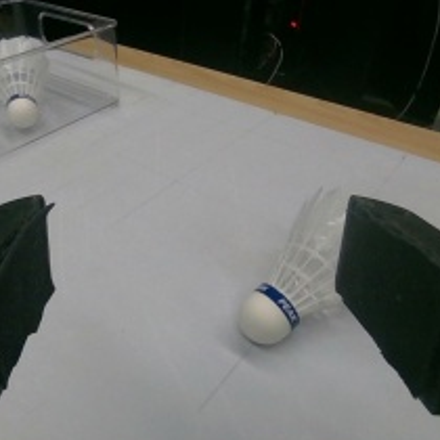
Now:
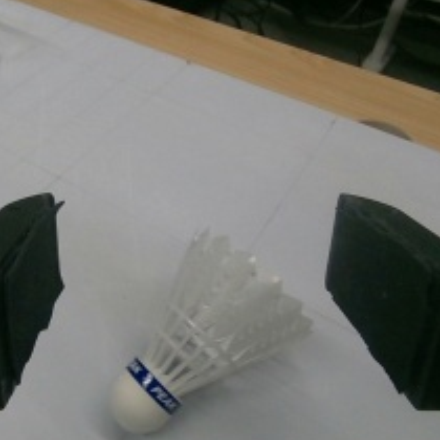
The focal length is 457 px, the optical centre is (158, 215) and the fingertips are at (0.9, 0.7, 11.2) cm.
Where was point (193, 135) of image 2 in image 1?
[285, 159]
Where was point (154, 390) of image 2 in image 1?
[280, 302]
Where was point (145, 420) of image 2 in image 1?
[271, 330]
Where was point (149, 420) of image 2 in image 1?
[274, 330]
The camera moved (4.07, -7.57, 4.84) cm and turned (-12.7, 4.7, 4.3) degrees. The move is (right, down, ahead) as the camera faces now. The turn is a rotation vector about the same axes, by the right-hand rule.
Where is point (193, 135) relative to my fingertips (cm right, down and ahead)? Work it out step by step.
In image 1: (285, 159)
Lens distortion: small
Corrected for the turn = (285, 159) rotated by (12.7, -4.7, -4.3) degrees = (243, 45)
Parallax in y = 45 - 135 = -90 px
Pixels from centre = 45 - 215 = -170 px
Depth = (focal length * move down - pixels from centre * move ahead) / parallax = (457 * (-7.57) - (-170) * 4.84) / (-90) = (-3459.49 - (-822.8)) / (-90) = -2636.69 / (-90) = 29.3 cm
Right of the camera = (x - centre x) * depth / focal length = (193 - 158) * 29.3 / 457 = 2.2 cm
Down from the camera = (y - centre y) * depth / focal length = (135 - 215) * 29.3 / 457 = -5.1 cm
Offset = (right, down, depth) - fingertips = (2.2, -5.1, 29.3) - (0.9, 0.7, 11.2) = (1.3, -5.8, 18.1) cm
Between the fingers? no
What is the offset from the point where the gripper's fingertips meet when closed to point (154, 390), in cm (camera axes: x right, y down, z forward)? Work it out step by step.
In image 1: (280, 302)
Lens distortion: small
Corrected for the turn = (280, 302) rotated by (12.7, -4.7, -4.3) degrees = (241, 191)
Parallax in y = 191 - 390 = -199 px
Pixels from centre = 191 - 215 = -24 px
Depth = (focal length * move down - pixels from centre * move ahead) / parallax = (457 * (-7.57) - (-24) * 4.84) / (-199) = (-3459.49 - (-116.16)) / (-199) = -3343.33 / (-199) = 16.8 cm
Right of the camera = (x - centre x) * depth / focal length = (154 - 158) * 16.8 / 457 = -0.1 cm
Down from the camera = (y - centre y) * depth / focal length = (390 - 215) * 16.8 / 457 = 6.4 cm
Offset = (right, down, depth) - fingertips = (-0.1, 6.4, 16.8) - (0.9, 0.7, 11.2) = (-1.0, 5.7, 5.6) cm
Between the fingers? no
